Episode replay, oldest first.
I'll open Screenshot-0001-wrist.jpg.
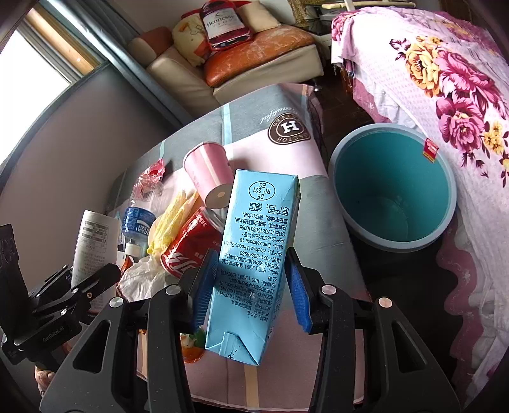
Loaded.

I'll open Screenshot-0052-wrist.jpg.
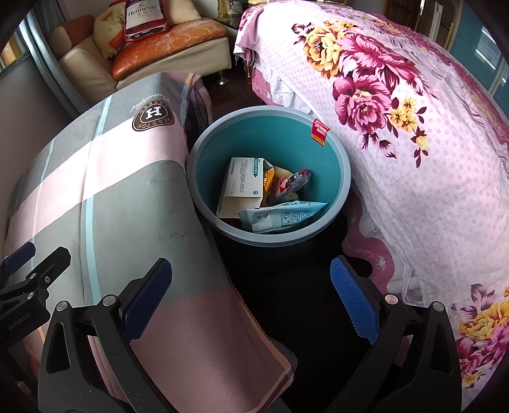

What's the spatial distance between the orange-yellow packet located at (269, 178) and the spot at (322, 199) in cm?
They're about 11.6 cm apart.
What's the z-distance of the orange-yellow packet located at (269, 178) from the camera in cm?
Roughly 32.1 cm.
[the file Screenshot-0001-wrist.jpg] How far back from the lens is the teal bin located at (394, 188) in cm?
Roughly 38.5 cm.
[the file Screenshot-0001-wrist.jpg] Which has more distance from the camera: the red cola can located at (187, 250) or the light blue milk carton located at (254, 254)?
That's the red cola can.
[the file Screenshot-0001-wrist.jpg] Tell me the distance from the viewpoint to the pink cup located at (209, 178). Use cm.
It's about 25.6 cm away.
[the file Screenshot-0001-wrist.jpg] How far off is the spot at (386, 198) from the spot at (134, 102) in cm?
Straight line: 126.1 cm.
